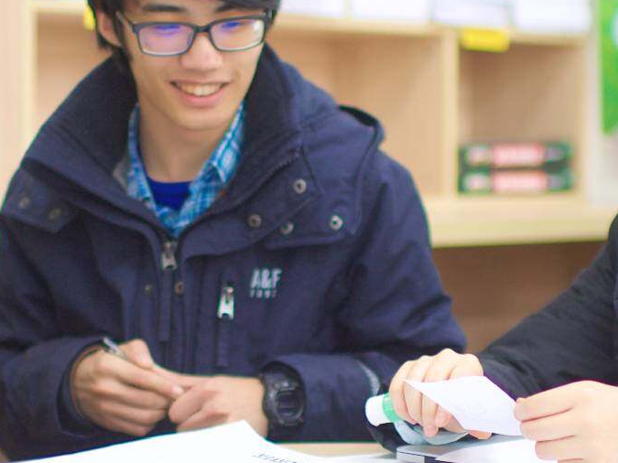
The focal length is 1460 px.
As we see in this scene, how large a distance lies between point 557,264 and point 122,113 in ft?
7.46

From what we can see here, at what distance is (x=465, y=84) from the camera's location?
3857 millimetres

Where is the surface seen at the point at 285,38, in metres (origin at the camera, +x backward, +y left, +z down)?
(-3.32, 0.05, -0.44)

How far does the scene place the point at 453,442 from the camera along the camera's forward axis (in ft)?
4.36

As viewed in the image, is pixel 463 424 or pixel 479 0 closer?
pixel 463 424

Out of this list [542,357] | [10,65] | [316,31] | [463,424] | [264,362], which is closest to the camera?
[463,424]

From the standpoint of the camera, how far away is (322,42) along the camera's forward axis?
3451mm

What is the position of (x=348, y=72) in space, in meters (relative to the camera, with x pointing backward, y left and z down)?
(-3.50, -0.09, -0.38)

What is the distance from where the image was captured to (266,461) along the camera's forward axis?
4.18 ft

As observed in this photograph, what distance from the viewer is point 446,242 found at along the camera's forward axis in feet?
8.99

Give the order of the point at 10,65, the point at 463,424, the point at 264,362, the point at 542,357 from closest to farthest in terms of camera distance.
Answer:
the point at 463,424 → the point at 542,357 → the point at 264,362 → the point at 10,65

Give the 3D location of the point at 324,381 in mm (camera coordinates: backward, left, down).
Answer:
(-1716, -18, 176)

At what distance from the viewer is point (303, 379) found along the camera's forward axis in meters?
1.71

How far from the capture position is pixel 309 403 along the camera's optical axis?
5.56 ft

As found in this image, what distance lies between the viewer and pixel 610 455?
1.16 meters

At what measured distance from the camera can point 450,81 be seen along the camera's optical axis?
336 centimetres

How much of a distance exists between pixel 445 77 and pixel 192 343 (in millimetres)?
1650

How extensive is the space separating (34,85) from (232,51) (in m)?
1.11

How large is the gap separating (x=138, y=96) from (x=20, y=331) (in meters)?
0.35

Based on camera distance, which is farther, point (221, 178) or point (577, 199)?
point (577, 199)

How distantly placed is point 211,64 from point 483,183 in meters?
1.88

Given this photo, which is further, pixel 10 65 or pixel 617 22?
pixel 617 22

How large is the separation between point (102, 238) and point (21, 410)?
24 cm
